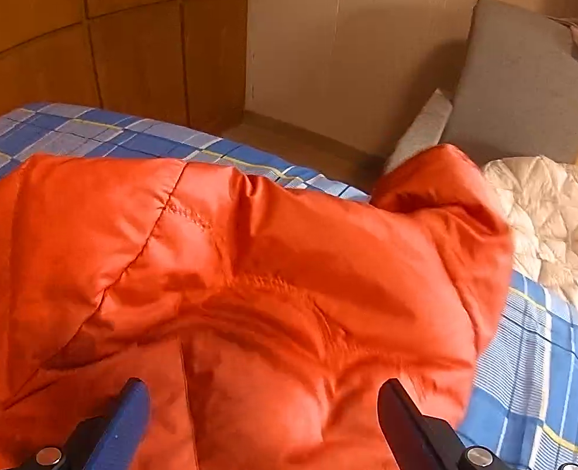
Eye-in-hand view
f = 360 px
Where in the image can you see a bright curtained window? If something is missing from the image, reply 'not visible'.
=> not visible
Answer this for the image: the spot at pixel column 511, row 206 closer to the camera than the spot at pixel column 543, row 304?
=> no
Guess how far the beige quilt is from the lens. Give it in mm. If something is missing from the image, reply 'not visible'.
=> 638
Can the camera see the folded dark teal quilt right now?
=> no
